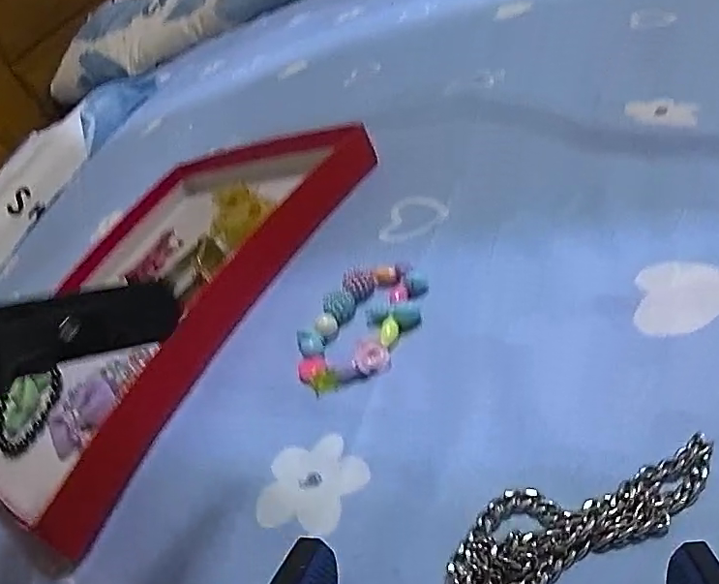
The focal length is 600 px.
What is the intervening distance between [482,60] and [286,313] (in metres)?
0.257

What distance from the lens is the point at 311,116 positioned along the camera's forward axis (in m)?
0.486

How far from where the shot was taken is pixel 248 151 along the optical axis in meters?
0.438

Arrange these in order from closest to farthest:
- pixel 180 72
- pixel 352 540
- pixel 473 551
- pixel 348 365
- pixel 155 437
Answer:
pixel 473 551
pixel 352 540
pixel 348 365
pixel 155 437
pixel 180 72

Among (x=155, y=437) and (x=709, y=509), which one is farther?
(x=155, y=437)

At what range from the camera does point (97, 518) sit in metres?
0.229

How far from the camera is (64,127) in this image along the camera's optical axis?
2.882 ft

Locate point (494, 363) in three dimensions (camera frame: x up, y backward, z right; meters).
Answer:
(-0.024, -0.200, 0.046)

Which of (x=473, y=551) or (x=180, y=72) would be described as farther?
(x=180, y=72)

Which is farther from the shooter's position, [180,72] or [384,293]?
[180,72]

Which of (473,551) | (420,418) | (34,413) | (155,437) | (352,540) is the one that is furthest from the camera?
(34,413)

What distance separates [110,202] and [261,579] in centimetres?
53.2

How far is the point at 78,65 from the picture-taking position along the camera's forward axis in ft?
3.800

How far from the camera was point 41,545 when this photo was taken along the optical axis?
24.1 centimetres

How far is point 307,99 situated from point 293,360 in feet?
1.115

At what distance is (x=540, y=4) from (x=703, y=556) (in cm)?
50.4

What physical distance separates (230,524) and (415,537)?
0.074 meters

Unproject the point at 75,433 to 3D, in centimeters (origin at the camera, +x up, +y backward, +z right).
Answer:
(-6.6, -28.5, -15.4)

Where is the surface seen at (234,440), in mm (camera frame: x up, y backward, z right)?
(-57, -232, -52)

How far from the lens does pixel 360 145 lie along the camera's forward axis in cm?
35.6

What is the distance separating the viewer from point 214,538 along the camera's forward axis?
19.7cm

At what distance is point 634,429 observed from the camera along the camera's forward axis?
0.155m

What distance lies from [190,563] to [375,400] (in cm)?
9.1
